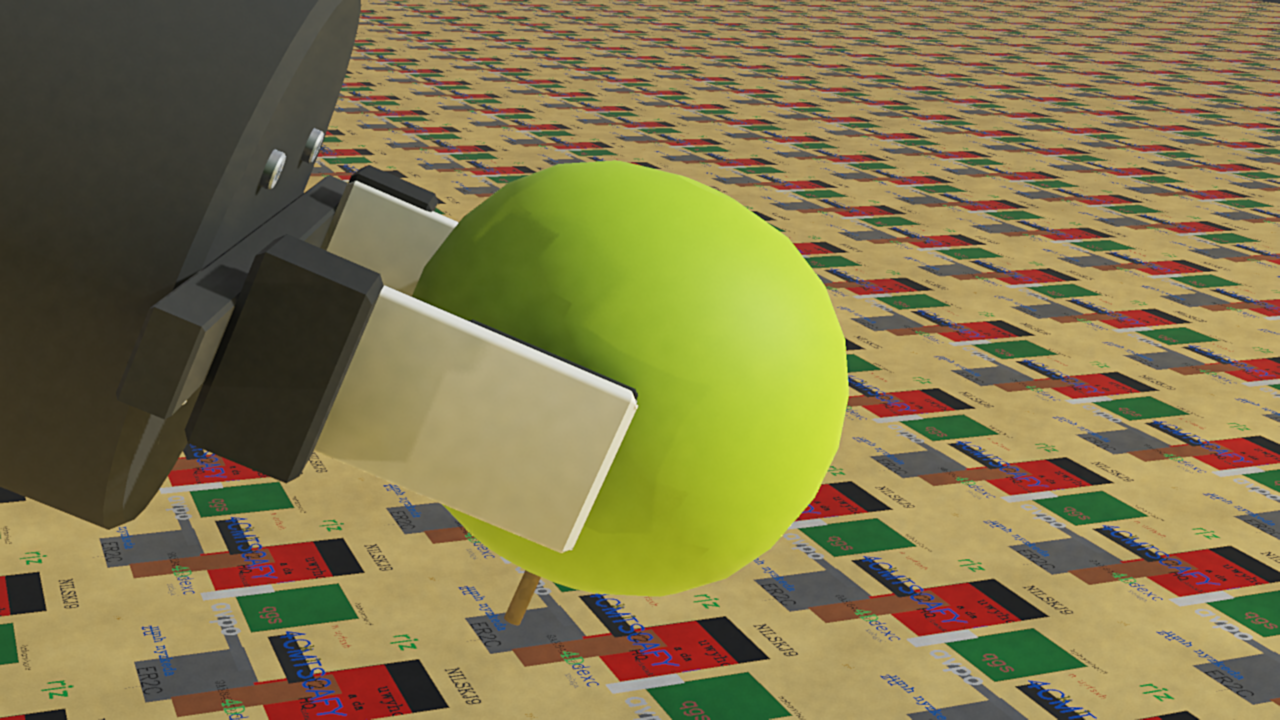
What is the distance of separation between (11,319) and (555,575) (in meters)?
0.076

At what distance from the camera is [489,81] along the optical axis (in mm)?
3018

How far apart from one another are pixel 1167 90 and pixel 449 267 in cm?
320.8

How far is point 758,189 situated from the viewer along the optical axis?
6.946ft

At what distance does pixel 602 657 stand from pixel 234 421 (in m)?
0.690

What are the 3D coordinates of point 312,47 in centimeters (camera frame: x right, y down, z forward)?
(-4.0, -3.8, 21.3)

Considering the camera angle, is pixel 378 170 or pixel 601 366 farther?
pixel 378 170

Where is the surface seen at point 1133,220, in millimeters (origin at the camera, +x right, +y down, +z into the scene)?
(567, -160, 2011)

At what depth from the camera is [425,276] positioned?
0.234 m

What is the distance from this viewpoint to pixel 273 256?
0.622 ft

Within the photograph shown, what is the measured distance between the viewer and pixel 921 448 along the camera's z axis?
1.197 m

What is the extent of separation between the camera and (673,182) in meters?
0.233

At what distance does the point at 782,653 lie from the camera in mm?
880

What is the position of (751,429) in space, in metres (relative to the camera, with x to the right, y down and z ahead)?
(0.014, 0.009, 0.218)

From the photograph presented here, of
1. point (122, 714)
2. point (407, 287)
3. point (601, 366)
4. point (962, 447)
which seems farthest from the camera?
point (962, 447)

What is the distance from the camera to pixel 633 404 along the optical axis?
0.206 metres

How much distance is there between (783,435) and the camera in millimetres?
222

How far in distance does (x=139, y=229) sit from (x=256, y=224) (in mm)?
36

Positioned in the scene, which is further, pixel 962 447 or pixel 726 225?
pixel 962 447

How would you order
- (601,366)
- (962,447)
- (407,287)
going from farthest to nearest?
(962,447), (407,287), (601,366)

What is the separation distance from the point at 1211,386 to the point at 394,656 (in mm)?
770
